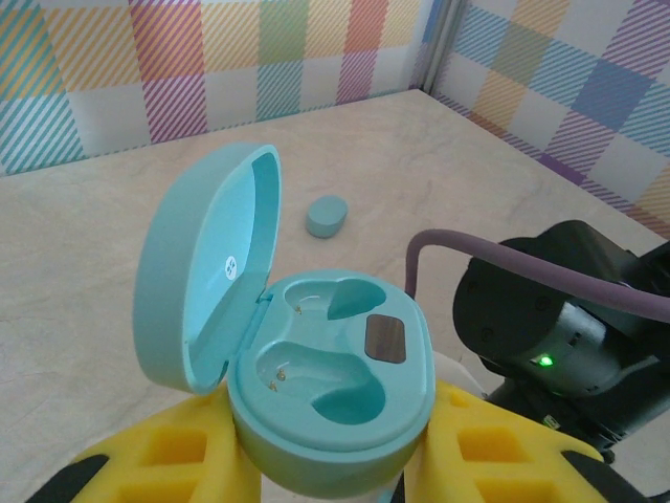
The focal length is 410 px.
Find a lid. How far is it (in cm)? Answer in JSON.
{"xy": [190, 225], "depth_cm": 6.5}
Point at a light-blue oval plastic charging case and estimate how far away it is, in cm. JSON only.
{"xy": [325, 351], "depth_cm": 8.4}
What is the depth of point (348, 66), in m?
0.74
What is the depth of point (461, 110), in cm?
88.4
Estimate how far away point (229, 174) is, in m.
0.07
